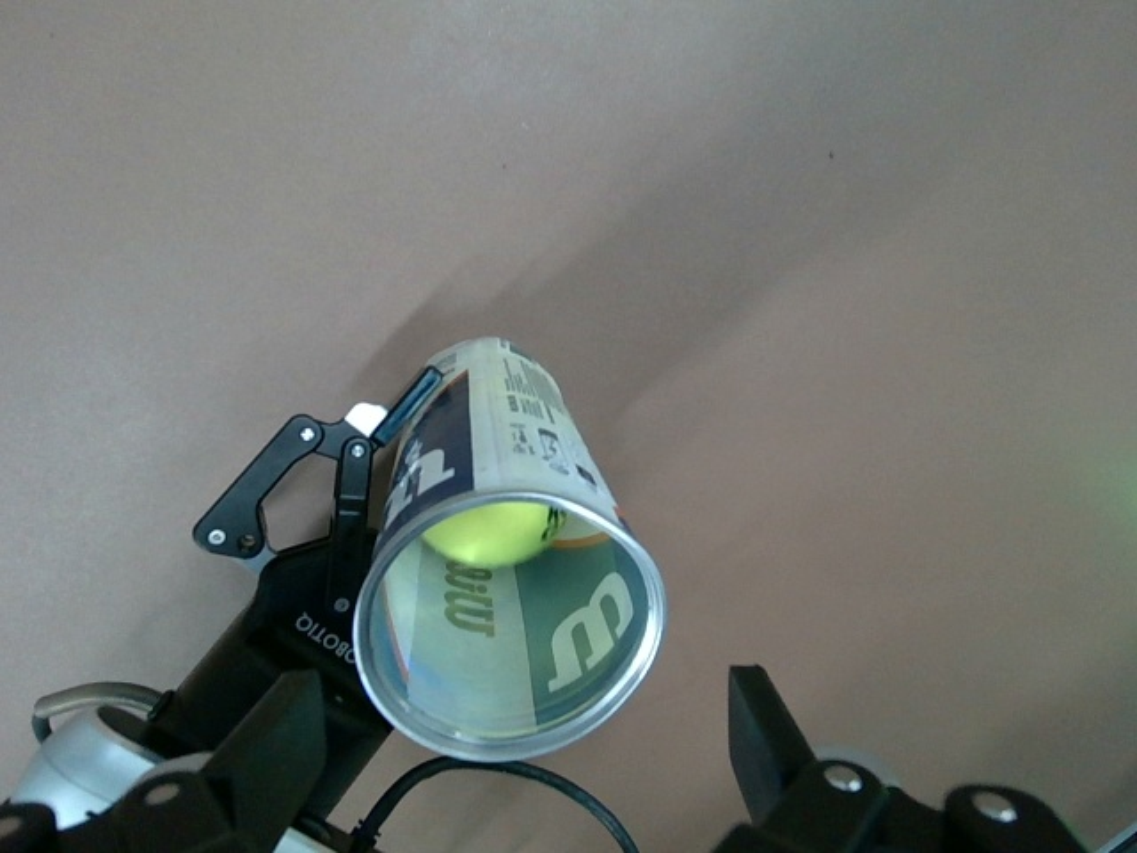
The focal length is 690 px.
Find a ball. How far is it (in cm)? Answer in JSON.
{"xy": [510, 532], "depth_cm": 24.8}
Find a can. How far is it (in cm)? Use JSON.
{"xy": [510, 608], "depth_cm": 23.4}
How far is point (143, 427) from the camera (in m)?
0.334
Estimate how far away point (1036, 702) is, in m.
0.510
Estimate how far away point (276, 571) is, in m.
0.246
